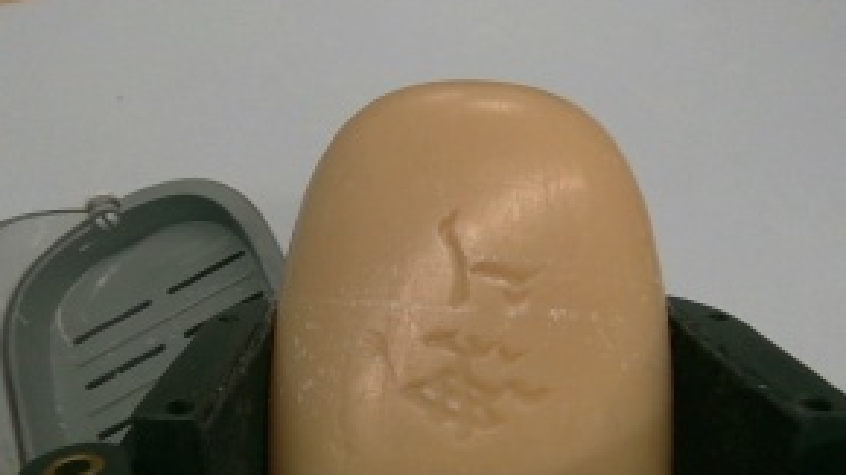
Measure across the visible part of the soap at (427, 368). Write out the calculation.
True size ≈ 5.3 cm
Opposite edges: (275, 368), (669, 368)
Size in the image = 669 - 275 = 394 px
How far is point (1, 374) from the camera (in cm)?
17.2
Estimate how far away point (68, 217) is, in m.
0.187
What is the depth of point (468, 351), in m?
0.078
